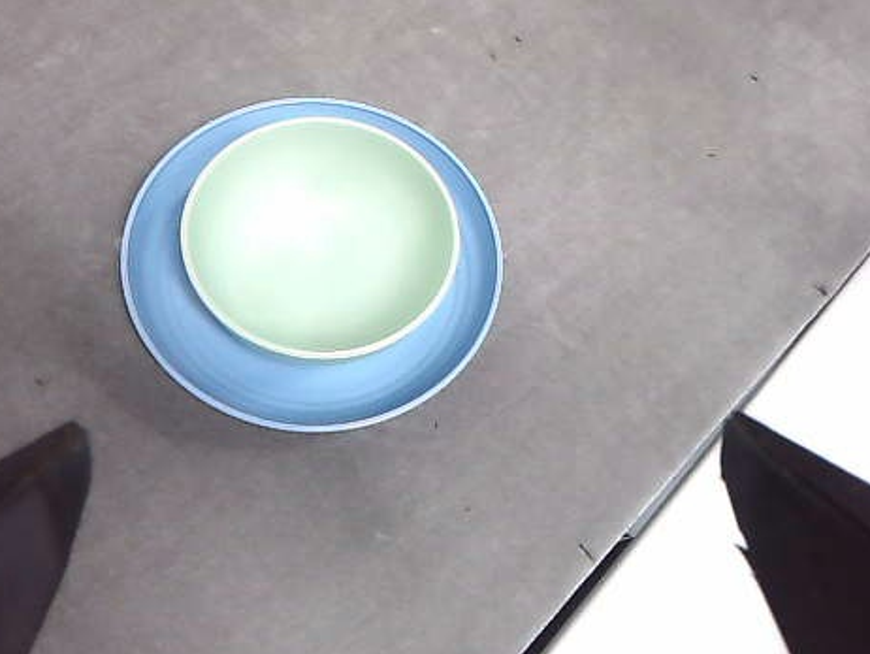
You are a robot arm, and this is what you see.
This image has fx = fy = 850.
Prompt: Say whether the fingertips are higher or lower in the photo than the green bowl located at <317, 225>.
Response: The fingertips are lower in the photo.

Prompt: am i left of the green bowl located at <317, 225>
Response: No

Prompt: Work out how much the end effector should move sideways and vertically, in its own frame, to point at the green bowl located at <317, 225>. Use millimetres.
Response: The sideways and vertical offset from the gripper's axis to the green bowl located at <317, 225> is 53 mm to the left and 90 mm down.

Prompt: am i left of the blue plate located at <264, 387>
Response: No

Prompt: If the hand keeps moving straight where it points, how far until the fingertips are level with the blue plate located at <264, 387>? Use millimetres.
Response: 266 mm in the pointing direction.

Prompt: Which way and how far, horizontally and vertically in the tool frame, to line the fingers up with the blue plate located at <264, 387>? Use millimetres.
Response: Move the gripper 73 mm to the left and 147 mm down.

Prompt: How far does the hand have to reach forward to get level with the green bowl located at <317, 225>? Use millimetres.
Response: Approximately 343 mm.

